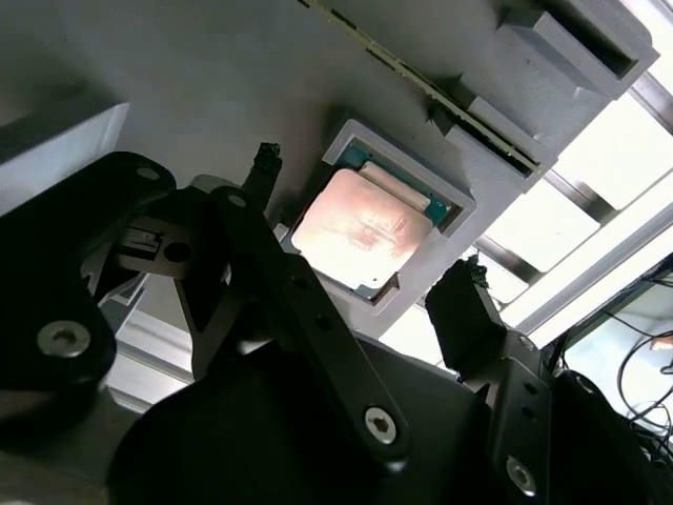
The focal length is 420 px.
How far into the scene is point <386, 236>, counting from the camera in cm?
Looks like 15.7 centimeters.
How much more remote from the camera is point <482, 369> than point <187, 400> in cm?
Just about 5.1 centimeters.
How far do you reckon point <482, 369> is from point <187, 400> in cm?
Close to 8.1 centimeters.
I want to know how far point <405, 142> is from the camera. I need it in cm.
Depth: 15.2 centimeters.
